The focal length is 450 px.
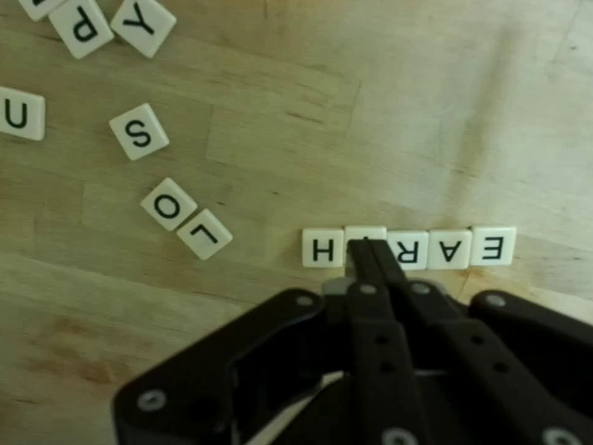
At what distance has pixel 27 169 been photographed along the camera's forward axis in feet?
0.650

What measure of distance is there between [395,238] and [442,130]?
5.0cm

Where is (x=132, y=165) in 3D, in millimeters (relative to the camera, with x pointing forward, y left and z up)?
(197, 72, 25)

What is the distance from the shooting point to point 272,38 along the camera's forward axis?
17.6cm

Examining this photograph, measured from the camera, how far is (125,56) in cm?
17.9

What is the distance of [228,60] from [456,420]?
14.9cm

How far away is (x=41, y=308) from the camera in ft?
0.746

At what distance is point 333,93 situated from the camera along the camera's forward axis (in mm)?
183

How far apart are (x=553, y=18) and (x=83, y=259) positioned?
0.224 m

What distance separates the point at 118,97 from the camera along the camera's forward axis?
185mm

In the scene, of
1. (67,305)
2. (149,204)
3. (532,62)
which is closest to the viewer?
(532,62)

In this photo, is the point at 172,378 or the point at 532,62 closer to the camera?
the point at 172,378

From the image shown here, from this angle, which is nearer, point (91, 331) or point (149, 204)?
point (149, 204)

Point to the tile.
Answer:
(365,233)

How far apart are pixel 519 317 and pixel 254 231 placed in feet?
0.399

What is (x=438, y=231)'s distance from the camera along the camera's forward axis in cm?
20.4

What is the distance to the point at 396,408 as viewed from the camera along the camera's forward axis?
75 millimetres

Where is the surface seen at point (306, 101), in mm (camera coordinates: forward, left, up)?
(185, -4, 49)
